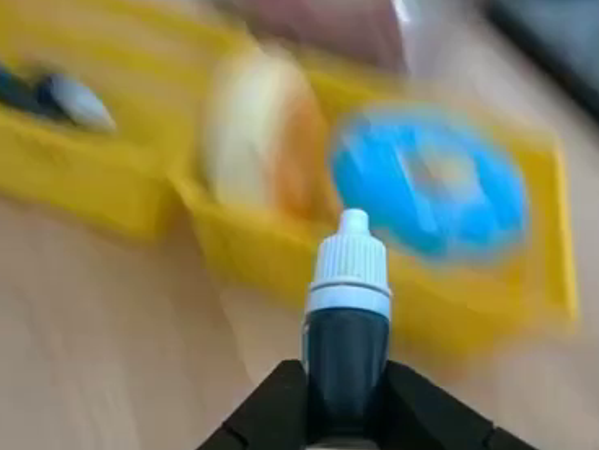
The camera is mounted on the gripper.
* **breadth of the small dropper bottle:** 1.6 centimeters.
